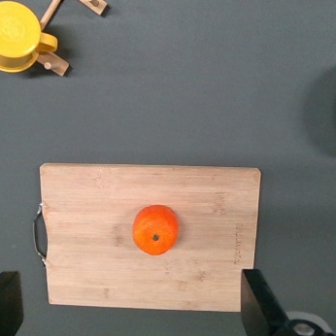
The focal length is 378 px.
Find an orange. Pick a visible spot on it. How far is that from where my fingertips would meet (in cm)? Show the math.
Where the fingertips would meet: at (132, 294), depth ≈ 16.4 cm
Orange: at (155, 229), depth ≈ 52.3 cm
Ahead = object depth - fingertip depth = 52.3 - 16.4 = 35.9 cm
Right of the fingertips ≈ 1.0 cm
Down from the fingertips ≈ 4.5 cm
Straight-line distance = √(ahead² + right² + down²) = √(35.9² + 1.0² + 4.5²) = 36.2 cm
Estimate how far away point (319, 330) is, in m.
0.105
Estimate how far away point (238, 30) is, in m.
0.524
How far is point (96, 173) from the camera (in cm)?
56.6
